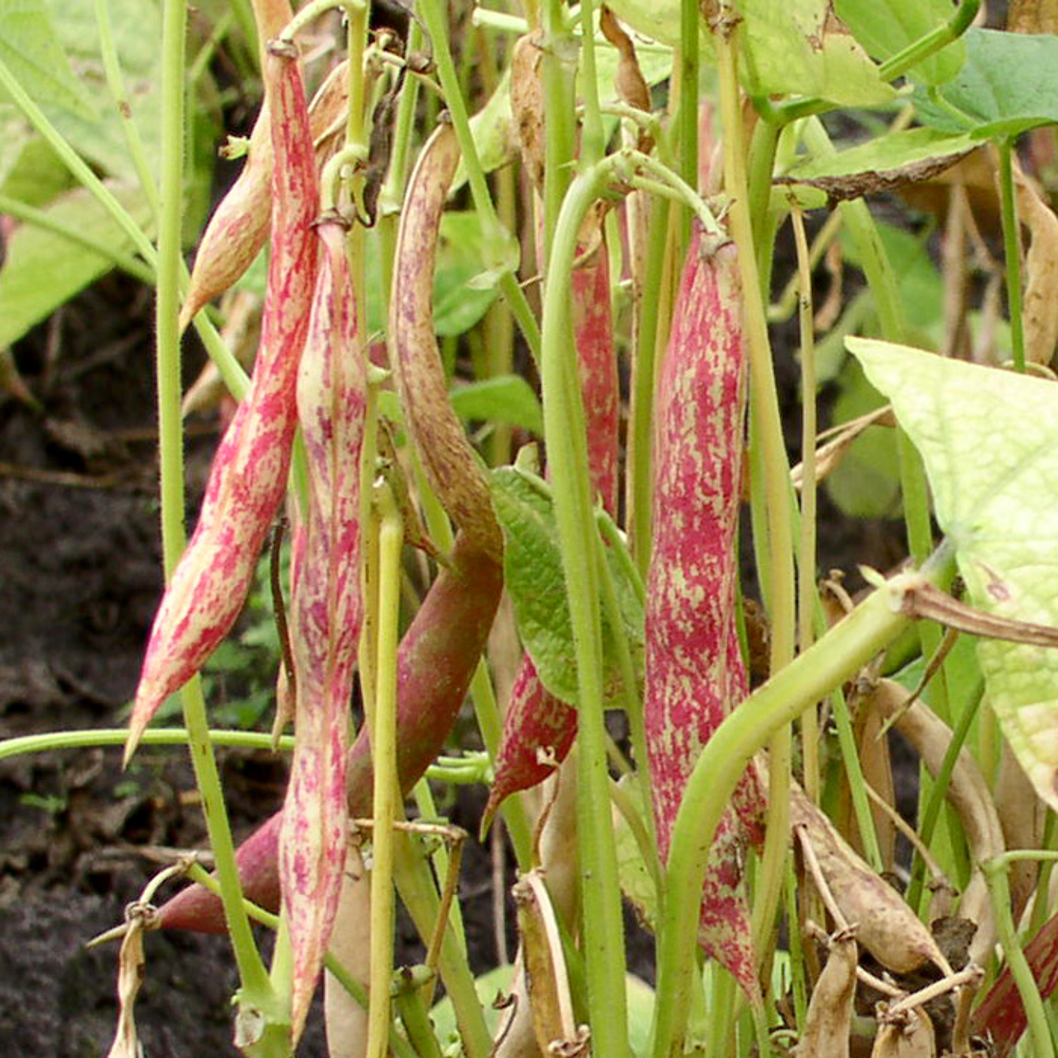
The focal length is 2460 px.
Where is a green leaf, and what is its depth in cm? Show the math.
Position in the image: (549, 588)
Opposite edges: (501, 467), (609, 706)
Apparent span = sqrt((609 - 501)^2 + (706 - 467)^2) = 262 px
Actual span: about 4.9 cm
Distance from the camera = focal length * actual span / apparent span = 2460 * 4.9 / 262 = 46.0 cm
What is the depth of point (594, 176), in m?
0.418
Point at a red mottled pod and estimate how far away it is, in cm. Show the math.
Position in the image: (322, 618)
Opposite edges: (298, 1036), (340, 225)
Apparent span = sqrt((340 - 298)^2 + (1036 - 225)^2) = 812 px
Actual span: about 13.4 cm
Distance from the camera = focal length * actual span / apparent span = 2460 * 13.4 / 812 = 40.6 cm
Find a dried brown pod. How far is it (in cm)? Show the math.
Position in the image: (865, 895)
Opposite edges: (791, 791), (945, 971)
Apparent span = sqrt((945 - 791)^2 + (971 - 791)^2) = 237 px
Actual span: about 4.4 cm
Distance from the camera = focal length * actual span / apparent span = 2460 * 4.4 / 237 = 45.7 cm
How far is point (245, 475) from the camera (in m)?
0.408
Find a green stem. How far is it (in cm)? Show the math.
Position in the image: (774, 466)
Opposite edges: (721, 5), (767, 934)
Apparent span = sqrt((767 - 721)^2 + (934 - 5)^2) = 930 px
Actual span: about 16.4 cm
Distance from the camera = focal length * actual span / apparent span = 2460 * 16.4 / 930 = 43.4 cm
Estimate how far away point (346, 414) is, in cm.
40.6
